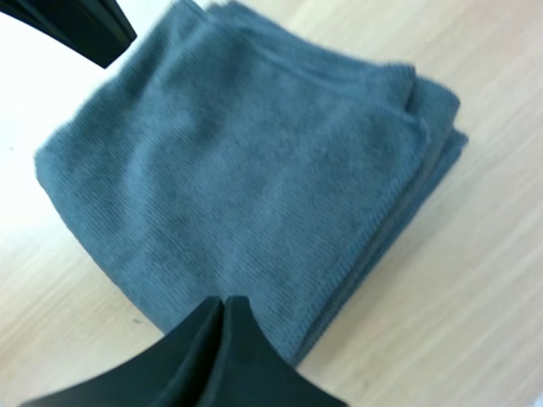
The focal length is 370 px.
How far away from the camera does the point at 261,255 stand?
18.2 cm

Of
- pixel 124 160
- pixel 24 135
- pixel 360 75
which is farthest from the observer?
pixel 24 135

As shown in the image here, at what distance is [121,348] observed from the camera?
20.2cm

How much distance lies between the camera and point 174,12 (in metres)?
0.227

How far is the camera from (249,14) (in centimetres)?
23.0

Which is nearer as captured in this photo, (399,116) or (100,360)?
(399,116)

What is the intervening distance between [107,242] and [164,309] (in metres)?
0.051

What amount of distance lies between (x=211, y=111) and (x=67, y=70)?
0.435 ft

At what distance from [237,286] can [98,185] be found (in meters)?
0.100

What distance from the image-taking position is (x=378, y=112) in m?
0.181

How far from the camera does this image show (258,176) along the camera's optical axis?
0.196 metres

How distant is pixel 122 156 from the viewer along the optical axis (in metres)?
0.219

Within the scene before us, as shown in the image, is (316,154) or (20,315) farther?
(20,315)

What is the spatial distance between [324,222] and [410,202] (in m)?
0.042

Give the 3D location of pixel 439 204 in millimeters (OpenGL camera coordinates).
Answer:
(81, -1, -178)

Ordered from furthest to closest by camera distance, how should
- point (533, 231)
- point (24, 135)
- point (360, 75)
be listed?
point (24, 135)
point (360, 75)
point (533, 231)

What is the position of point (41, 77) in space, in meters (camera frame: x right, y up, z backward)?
(-0.175, 0.096, -0.278)

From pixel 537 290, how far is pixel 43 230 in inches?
10.97

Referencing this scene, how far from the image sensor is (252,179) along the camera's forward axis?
19.6cm

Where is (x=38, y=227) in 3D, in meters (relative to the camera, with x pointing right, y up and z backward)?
(-0.155, -0.016, -0.241)

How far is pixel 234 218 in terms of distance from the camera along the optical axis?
19.2 centimetres

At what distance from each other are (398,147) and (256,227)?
79 mm

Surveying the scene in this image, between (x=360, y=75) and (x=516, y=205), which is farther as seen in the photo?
(x=360, y=75)
